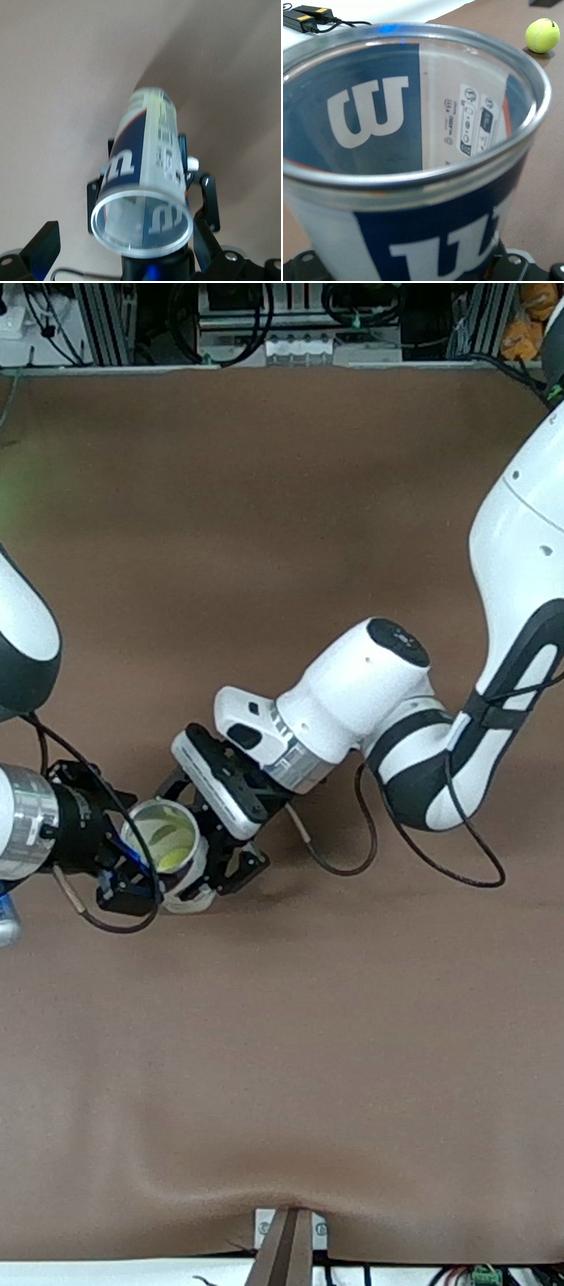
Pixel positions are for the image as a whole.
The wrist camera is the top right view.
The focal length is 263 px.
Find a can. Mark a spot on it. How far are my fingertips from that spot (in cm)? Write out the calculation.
Where the fingertips would meet: pixel (418, 241), depth ≈ 16.4 cm
Can: pixel (393, 146), depth ≈ 15.6 cm
Ahead = object depth - fingertip depth = 15.6 - 16.4 = -0.8 cm
Right of the fingertips ≈ -1.4 cm
Down from the fingertips ≈ -5.9 cm
Distance = sqrt(ahead^2 + right^2 + down^2) = sqrt((-0.8)^2 + (-1.4)^2 + (-5.9)^2) = 6.1 cm
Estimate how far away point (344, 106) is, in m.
0.131
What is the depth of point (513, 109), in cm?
10.7
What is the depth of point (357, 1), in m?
0.853
